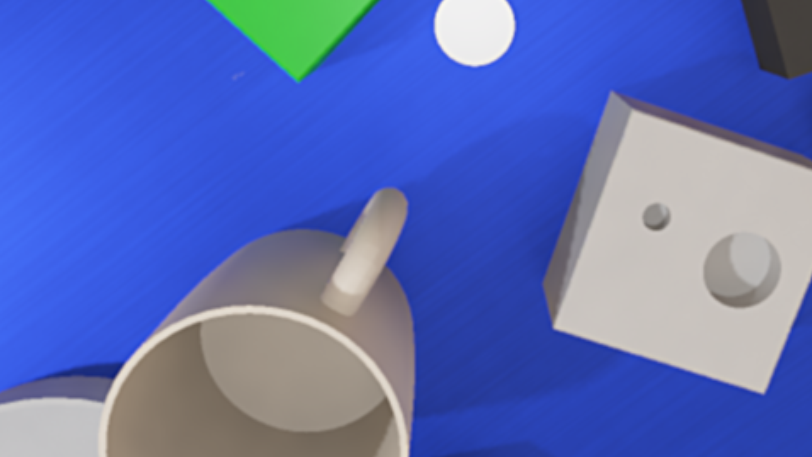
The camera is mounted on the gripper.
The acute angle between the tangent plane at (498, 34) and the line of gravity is 90 degrees.
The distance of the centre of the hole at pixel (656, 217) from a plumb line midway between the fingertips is 5 centimetres.
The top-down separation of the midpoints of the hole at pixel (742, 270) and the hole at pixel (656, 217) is 3 centimetres.
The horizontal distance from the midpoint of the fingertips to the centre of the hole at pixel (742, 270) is 8 centimetres.
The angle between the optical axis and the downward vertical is 14 degrees.
